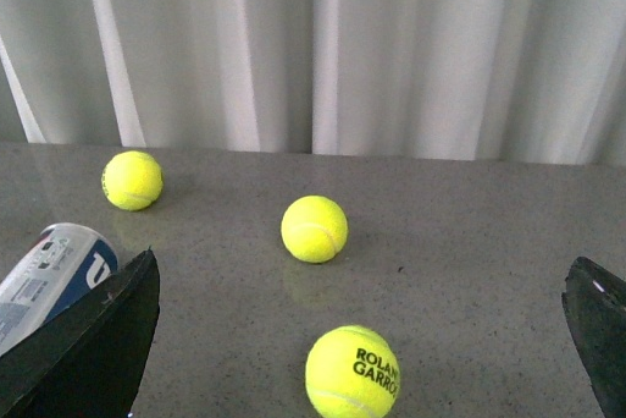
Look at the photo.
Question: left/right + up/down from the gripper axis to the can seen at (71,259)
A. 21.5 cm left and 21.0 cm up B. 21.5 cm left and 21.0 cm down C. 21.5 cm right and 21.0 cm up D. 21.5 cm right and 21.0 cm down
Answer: B.

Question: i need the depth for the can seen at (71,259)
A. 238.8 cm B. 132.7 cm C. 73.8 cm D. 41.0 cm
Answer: D.

